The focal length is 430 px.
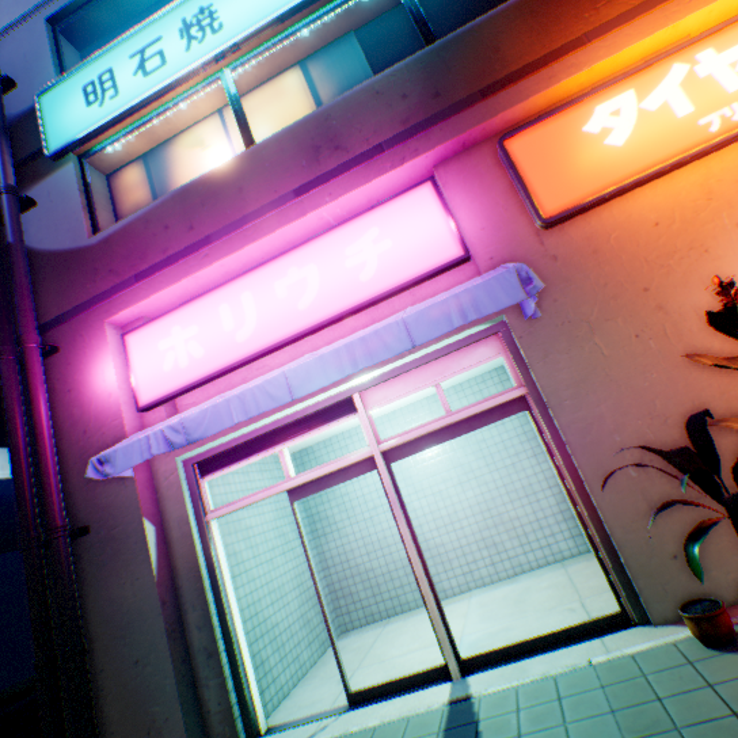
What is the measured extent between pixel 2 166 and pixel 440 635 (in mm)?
8859

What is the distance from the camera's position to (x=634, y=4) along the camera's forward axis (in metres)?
4.65

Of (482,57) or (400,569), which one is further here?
(400,569)

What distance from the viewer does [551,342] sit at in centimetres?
458

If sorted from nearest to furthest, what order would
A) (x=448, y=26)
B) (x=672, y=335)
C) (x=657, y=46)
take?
(x=672, y=335) → (x=657, y=46) → (x=448, y=26)

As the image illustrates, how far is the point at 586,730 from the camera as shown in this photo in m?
2.95

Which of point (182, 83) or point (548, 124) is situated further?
point (182, 83)

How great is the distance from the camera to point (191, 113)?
22.7 feet

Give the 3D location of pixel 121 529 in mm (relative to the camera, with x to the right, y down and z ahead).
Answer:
(-2992, 1949, 5413)

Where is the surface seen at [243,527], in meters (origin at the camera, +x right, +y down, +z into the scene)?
(-1.80, 2.28, 6.39)

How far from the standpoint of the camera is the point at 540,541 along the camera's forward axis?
23.0ft

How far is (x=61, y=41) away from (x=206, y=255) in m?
5.72

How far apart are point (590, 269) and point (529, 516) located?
4.35 metres

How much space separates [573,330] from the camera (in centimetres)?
453

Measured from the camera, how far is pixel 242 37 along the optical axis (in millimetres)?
6118

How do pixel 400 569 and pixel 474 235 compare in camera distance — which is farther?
pixel 400 569

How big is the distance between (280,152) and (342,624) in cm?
765

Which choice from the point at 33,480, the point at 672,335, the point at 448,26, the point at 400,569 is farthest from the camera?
the point at 400,569

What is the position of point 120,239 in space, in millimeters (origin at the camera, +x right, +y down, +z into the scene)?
(-3515, -1842, 6270)

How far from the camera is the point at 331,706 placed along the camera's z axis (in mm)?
4939

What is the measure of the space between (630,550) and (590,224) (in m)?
3.36

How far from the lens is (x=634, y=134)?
451 centimetres

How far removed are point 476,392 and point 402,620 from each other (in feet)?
13.0
